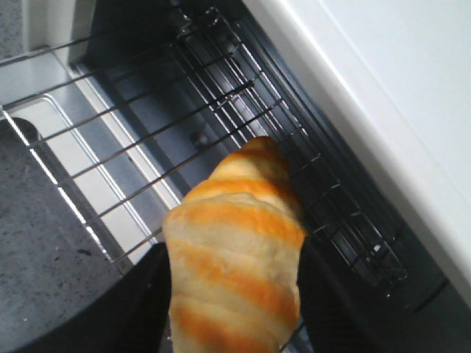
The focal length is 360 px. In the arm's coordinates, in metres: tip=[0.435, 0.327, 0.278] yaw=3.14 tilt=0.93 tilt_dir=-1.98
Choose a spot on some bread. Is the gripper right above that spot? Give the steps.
Bread: pixel (234, 233)
Spot straight below the gripper: (184, 291)
Error right in the picture ~ 0.017 m
Error up in the picture ~ 0.023 m
Picture right, in the arm's axes = (cos(yaw), sin(yaw)) = (cos(3.14), sin(3.14)) = (-1.000, 0.002)
Picture up, in the arm's axes = (-sin(yaw), cos(yaw)) = (-0.002, -1.000)
Move = error right * picture right + error up * picture up = 0.017 * (-1.000, 0.002) + 0.023 * (-0.002, -1.000) = (-0.017, -0.023) m
Target = tip + move = (0.435, 0.327) + (-0.017, -0.023) = (0.418, 0.304) m
Length of the move = sqrt((-0.017)**2 + (-0.023)**2) = 0.029 m
Lined up (within 0.02 m)? 0.029 >= 0.02, so no
